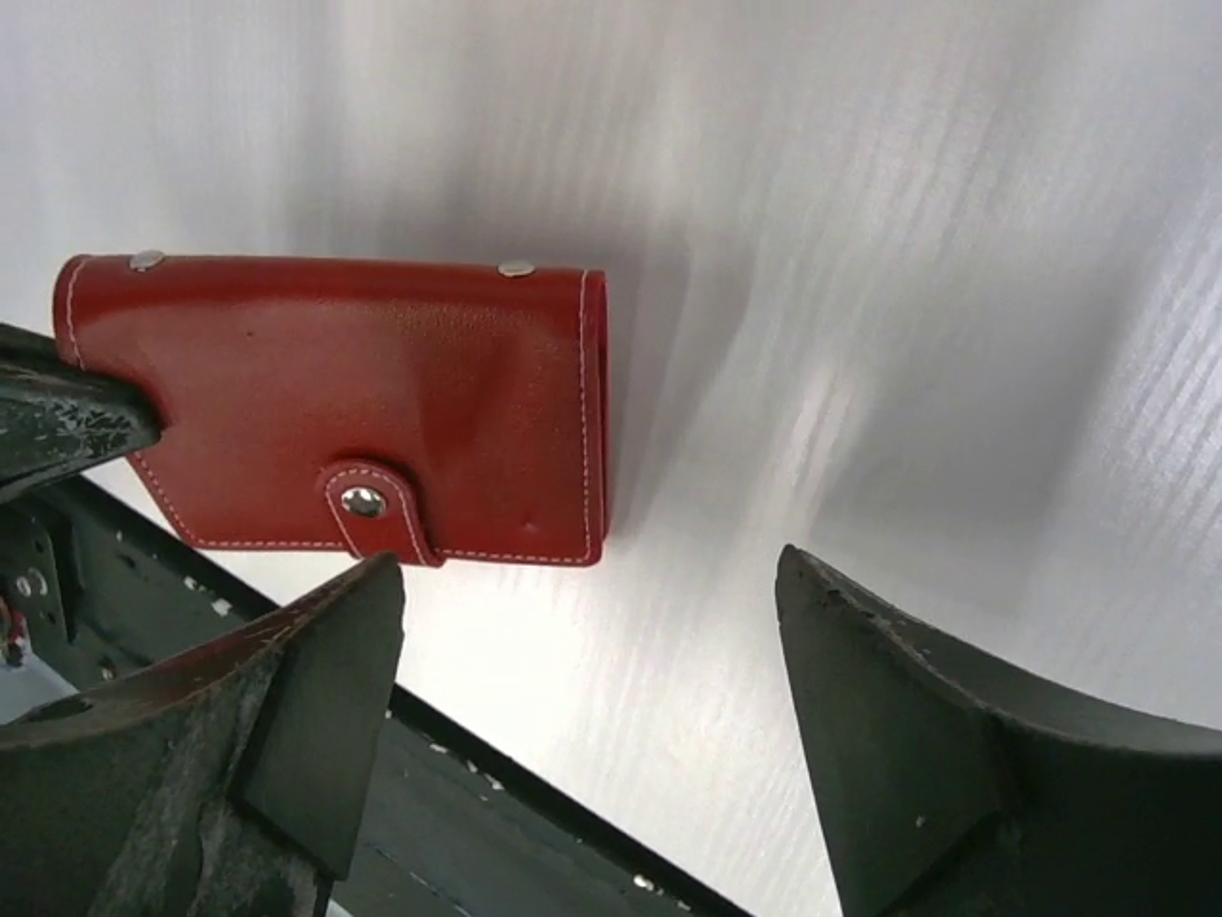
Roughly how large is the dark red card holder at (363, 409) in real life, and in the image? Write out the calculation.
Real size ~ 9.2 cm
Edge pixels: (154, 406), (603, 417)
Size in pixels = sqrt((603 - 154)**2 + (417 - 406)**2) = 449 px
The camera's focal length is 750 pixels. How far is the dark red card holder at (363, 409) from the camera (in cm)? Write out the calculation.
Depth = focal length * real size / size in pixels = 750 * 9.2 / 449 = 15.4 cm
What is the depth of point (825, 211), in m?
0.136
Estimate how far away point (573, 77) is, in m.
0.151
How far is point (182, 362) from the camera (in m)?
0.145
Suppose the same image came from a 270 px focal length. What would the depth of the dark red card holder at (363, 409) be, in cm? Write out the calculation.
Depth = focal length * real size / size in pixels = 270 * 9.2 / 449 = 5.5 cm
